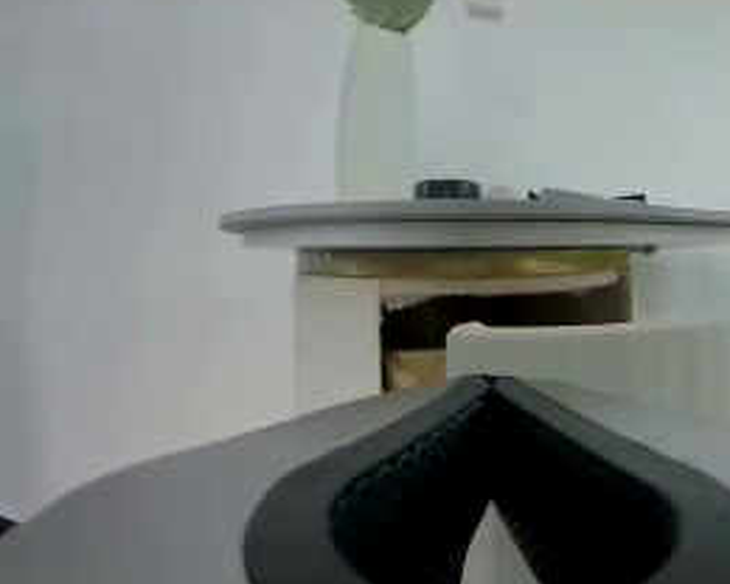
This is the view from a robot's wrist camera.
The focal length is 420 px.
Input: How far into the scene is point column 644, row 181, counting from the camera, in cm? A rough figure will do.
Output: 86
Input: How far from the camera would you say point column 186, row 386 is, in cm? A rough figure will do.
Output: 88
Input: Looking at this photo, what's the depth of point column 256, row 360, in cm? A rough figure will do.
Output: 88
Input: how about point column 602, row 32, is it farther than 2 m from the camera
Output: no
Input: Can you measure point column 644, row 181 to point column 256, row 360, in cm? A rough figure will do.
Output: 96
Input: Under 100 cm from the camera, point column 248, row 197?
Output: yes
